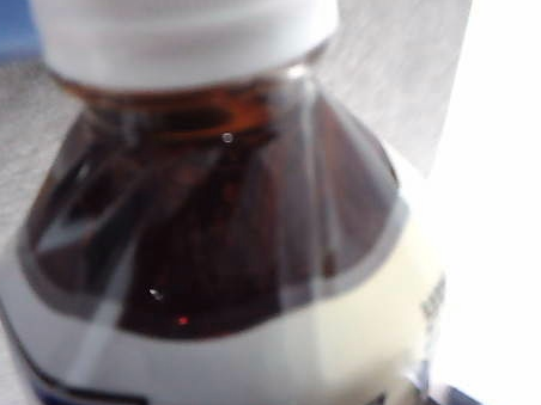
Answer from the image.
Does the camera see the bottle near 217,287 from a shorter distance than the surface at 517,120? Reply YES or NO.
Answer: YES
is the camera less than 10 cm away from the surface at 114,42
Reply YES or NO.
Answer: YES
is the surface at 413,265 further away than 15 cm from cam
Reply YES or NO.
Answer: YES
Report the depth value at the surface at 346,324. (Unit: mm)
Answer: Looks like 62 mm.
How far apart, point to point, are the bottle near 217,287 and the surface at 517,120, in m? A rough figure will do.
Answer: roughly 0.67 m
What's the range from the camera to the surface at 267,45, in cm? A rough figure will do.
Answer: Depth: 6 cm.
